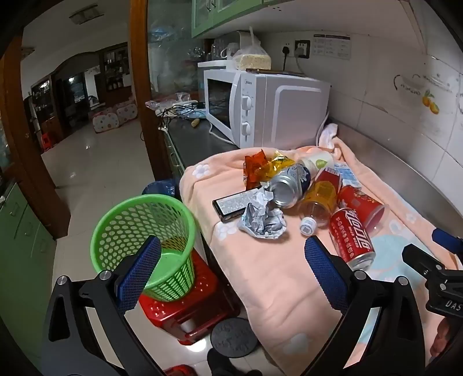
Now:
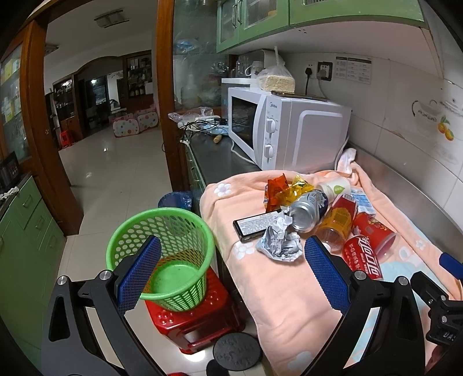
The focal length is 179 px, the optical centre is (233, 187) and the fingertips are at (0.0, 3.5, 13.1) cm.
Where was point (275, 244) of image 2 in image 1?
[257, 221]
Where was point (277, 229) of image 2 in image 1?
[258, 205]
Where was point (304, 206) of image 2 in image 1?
[285, 180]
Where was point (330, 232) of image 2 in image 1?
[315, 206]
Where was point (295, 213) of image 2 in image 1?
[275, 188]
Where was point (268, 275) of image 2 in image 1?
[252, 254]
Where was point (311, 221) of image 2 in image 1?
[293, 195]
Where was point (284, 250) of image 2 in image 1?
[267, 227]
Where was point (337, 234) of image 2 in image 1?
[322, 208]
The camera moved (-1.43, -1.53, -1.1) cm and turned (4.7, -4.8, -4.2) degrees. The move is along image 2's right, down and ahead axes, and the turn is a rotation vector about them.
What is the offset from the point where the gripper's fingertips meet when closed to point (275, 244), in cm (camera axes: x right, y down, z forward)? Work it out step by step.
Same point in image 1: (257, 221)
Lens distortion: small
With the camera's turn undone = (257, 221) rotated by (-4.7, 4.8, 4.2) degrees = (270, 239)
Shift in x = 270 − 275 = -5 px, too small to triangulate
Estimated depth ≈ 28.9 cm
Right of the camera ≈ 7.3 cm
Down from the camera ≈ 9.9 cm
From the fingertips = (right, down, depth) − fingertips = (7.3, 9.9, 28.9) − (0.0, 3.5, 13.1) = (7.3, 6.4, 15.8) cm
Is that point where the fingertips would close? no
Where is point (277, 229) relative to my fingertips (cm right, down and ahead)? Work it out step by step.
Same point in image 1: (258, 205)
Lens distortion: small
With the camera's turn undone = (258, 205) rotated by (-4.7, 4.8, 4.2) degrees = (272, 223)
Shift in y = 223 − 229 = -6 px, too small to triangulate
Estimated depth ≈ 28.5 cm
Right of the camera ≈ 7.4 cm
Down from the camera ≈ 7.1 cm
From the fingertips = (right, down, depth) − fingertips = (7.4, 7.1, 28.5) − (0.0, 3.5, 13.1) = (7.4, 3.6, 15.4) cm
Is that point where the fingertips would close? no
